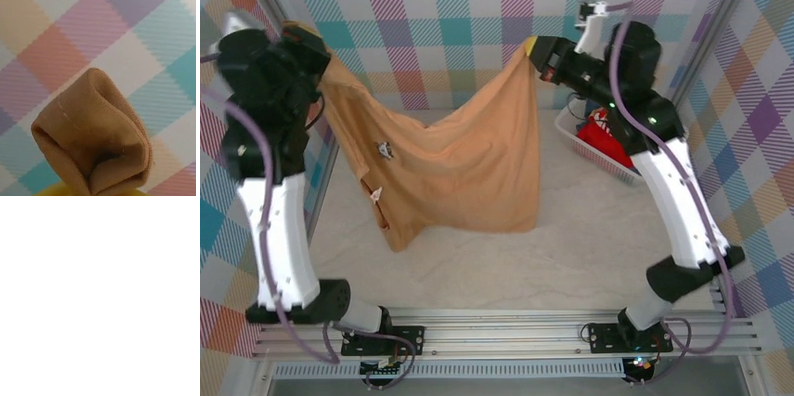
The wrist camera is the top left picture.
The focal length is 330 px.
The tan t-shirt at (92,134) less wide than 5 centimetres? True or false?
Answer: True.
